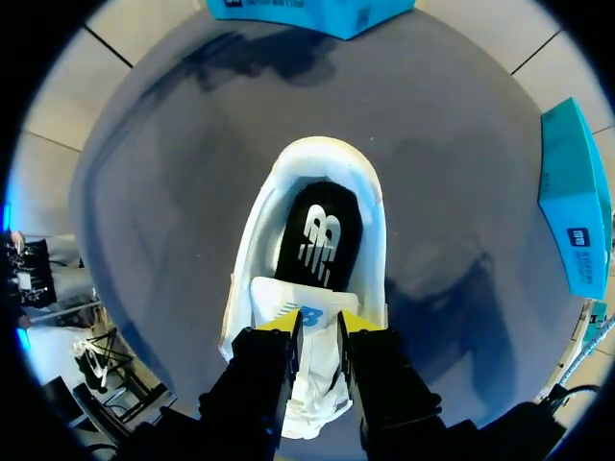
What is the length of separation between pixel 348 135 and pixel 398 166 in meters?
0.06

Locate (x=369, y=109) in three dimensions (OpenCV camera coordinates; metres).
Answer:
(0.056, -0.146, 0.196)

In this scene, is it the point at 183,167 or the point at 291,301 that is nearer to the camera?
the point at 291,301

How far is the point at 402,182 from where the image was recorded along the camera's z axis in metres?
0.20

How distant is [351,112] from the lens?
0.20 m

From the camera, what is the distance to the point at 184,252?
199mm

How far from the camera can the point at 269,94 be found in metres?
0.20

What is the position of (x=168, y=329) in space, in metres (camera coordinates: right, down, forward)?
(-0.212, 0.130, 0.199)

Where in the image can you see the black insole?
(317, 241)

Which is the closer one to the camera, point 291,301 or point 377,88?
point 291,301

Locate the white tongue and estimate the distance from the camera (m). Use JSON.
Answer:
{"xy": [289, 301], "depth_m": 0.106}

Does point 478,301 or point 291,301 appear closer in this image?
point 291,301

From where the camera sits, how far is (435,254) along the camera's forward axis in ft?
0.64

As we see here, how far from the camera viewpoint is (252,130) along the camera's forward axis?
19.9 centimetres

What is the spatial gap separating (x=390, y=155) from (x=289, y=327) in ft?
0.62

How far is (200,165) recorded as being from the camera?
0.20 m

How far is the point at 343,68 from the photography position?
7.77 inches

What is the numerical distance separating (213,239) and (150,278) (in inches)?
5.10

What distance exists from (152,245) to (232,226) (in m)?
0.13
